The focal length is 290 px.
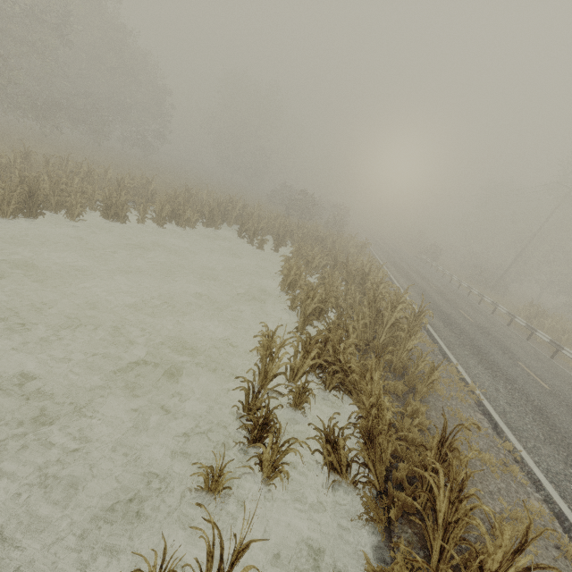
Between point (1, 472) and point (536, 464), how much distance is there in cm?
977

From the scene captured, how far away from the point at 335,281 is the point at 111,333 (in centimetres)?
842

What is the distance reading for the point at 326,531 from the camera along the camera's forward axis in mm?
4520

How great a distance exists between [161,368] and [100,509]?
9.67ft

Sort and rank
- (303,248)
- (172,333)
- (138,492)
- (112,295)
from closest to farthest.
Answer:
(138,492) → (172,333) → (112,295) → (303,248)

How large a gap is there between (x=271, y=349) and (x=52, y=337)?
4.89m

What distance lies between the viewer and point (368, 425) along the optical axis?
5023mm

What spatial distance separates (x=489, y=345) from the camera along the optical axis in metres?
12.8

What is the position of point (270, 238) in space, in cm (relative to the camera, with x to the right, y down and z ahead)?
(-118, -361, 2161)

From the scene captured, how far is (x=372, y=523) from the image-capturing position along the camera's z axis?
4336 mm

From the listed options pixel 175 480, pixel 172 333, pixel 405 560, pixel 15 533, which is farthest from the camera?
pixel 172 333

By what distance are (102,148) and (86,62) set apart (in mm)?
8787

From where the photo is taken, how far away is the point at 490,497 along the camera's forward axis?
5.24 metres

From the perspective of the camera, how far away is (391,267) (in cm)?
2423

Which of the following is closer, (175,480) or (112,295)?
(175,480)

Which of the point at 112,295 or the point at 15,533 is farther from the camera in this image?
the point at 112,295

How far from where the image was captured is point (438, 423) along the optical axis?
6.78m

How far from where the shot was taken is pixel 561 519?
17.1ft

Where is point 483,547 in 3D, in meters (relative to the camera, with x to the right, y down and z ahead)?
(2.86, 3.78, 4.14)

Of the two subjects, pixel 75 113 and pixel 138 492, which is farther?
pixel 75 113
